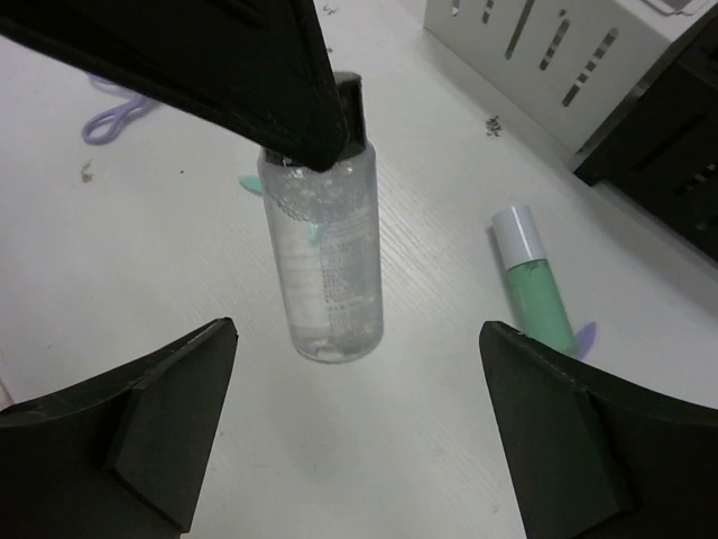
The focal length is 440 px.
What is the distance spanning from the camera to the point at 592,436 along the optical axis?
77mm

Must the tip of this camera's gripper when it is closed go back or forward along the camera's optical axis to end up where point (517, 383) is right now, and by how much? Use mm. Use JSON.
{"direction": "back", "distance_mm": 35}

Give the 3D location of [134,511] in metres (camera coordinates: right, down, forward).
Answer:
(-0.043, 0.048, 0.086)

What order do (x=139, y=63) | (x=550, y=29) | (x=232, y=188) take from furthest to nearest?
(x=232, y=188) > (x=550, y=29) > (x=139, y=63)

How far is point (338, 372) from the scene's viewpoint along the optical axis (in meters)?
0.327

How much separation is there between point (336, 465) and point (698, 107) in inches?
12.68

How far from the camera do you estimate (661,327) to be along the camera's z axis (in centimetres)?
33.3

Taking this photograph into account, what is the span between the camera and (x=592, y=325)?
13.12 inches

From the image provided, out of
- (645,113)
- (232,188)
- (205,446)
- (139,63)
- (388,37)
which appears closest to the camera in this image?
(139,63)

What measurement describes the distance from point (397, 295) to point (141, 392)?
26.6 cm

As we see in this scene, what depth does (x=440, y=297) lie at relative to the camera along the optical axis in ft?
1.123

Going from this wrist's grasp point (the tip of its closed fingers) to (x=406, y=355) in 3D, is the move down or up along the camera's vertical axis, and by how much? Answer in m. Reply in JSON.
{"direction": "down", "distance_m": 0.045}

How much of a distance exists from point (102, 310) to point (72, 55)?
1.007ft

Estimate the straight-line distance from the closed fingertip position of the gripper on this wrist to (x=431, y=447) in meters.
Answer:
0.201

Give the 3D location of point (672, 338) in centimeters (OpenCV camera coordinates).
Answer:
(24.0, 5.3, 33.0)

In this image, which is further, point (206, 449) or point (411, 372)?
point (411, 372)

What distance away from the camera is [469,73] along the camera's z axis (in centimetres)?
40.1

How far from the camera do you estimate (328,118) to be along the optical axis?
0.107 meters

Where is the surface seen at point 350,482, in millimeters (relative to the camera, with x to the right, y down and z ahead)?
(-3, 149, 305)

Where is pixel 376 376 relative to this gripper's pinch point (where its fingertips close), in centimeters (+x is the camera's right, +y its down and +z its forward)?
(1.6, 5.9, 17.7)

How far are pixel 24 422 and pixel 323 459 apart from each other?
0.272m

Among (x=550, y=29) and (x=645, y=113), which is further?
(x=550, y=29)

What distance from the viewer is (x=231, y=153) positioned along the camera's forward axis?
0.382 metres

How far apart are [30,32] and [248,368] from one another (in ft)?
0.912

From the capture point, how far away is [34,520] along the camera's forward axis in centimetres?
6.3

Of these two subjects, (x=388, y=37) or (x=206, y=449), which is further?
(x=388, y=37)
